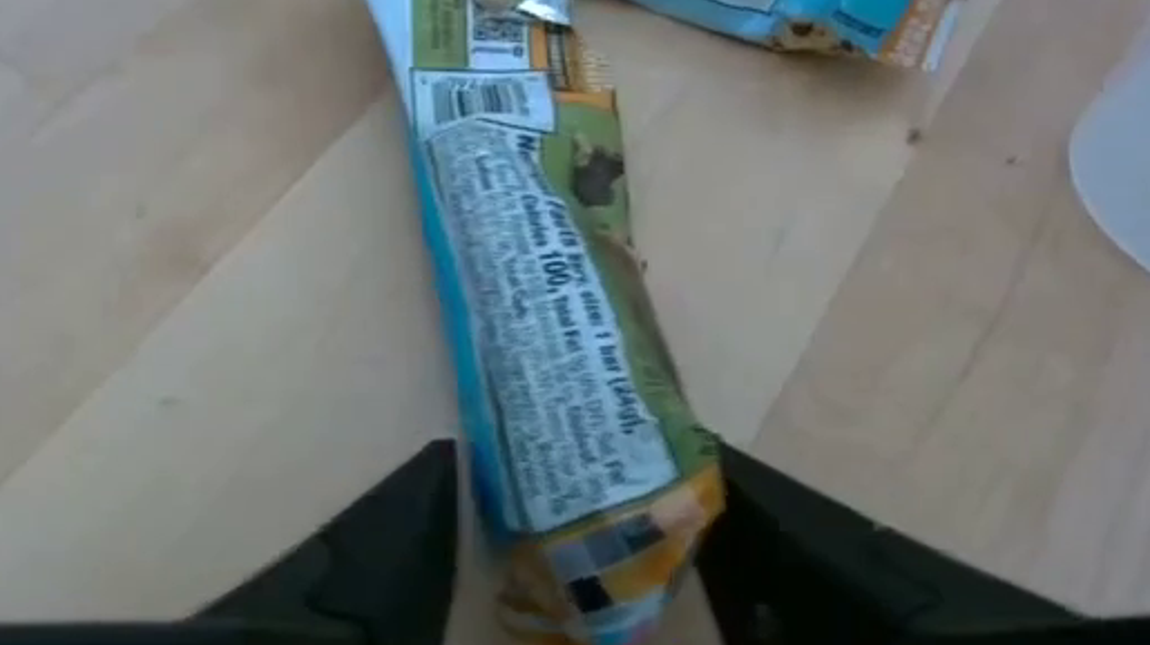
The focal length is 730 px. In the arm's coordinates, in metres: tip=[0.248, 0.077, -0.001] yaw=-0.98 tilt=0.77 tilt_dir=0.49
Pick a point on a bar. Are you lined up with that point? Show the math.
Bar: pixel (537, 280)
Where the gripper would land if it went straight down: (566, 459)
Offset right in the picture ~ -0.007 m
Offset up in the picture ~ 0.020 m
Picture right, in the arm's axes = (cos(yaw), sin(yaw)) = (cos(-0.98), sin(-0.98)) = (0.557, -0.830)
Picture up, in the arm's axes = (-sin(yaw), cos(yaw)) = (0.830, 0.557)
Move = offset right * picture right + offset up * picture up = -0.007 * (0.557, -0.830) + 0.020 * (0.830, 0.557) = (0.013, 0.017) m
Target = tip + move = (0.248, 0.077) + (0.013, 0.017) = (0.261, 0.094) m
Length of the move = sqrt(0.013**2 + 0.017**2) = 0.021 m
Lined up (within 0.02 m)? 0.021 >= 0.02, so no
